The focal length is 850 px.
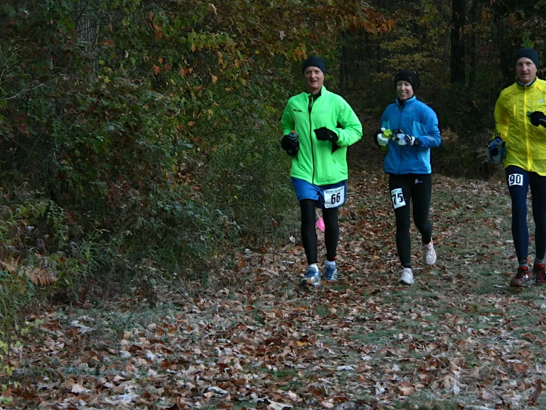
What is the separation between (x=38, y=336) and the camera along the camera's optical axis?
632 centimetres

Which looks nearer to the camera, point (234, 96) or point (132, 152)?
point (132, 152)

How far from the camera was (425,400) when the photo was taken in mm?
5279

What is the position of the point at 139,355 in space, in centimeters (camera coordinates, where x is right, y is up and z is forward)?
(-99, -111, 635)

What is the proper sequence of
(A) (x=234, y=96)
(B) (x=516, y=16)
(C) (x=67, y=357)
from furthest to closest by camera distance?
(B) (x=516, y=16) → (A) (x=234, y=96) → (C) (x=67, y=357)

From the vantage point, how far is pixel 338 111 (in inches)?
347

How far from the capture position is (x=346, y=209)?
15.7 metres

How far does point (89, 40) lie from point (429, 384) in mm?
5386

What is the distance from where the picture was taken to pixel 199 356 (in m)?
6.42

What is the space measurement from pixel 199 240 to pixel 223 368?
2.97 meters

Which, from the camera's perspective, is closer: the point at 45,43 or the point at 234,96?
the point at 45,43

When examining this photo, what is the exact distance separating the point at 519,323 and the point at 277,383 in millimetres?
2664

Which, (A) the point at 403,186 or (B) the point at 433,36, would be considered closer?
(A) the point at 403,186

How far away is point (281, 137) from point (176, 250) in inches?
193

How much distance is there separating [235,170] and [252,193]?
15.3 inches

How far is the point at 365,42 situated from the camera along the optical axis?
121ft

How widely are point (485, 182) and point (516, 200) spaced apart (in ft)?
35.8

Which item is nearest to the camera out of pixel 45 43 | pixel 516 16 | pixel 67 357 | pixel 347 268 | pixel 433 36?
pixel 67 357

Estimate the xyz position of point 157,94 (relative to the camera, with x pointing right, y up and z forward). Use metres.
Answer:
(-1.15, 1.10, 8.54)

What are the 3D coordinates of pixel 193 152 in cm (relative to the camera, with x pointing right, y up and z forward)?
(-99, 65, 1066)

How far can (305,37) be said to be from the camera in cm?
1416

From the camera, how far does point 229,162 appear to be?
1148 cm

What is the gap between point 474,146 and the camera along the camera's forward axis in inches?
923
